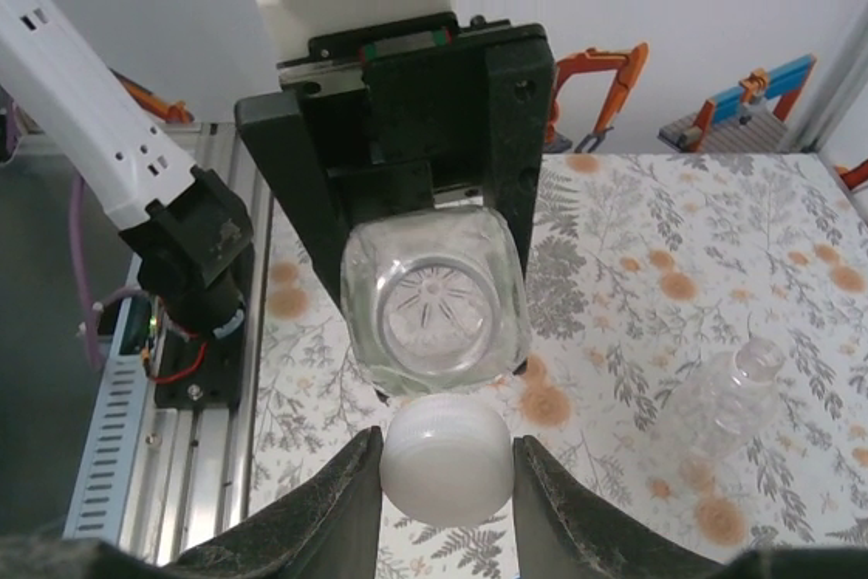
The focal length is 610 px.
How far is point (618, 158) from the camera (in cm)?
77.3
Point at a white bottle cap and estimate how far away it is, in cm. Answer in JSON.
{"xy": [444, 455], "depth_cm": 13.5}
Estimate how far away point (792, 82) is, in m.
0.798
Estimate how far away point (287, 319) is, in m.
0.585
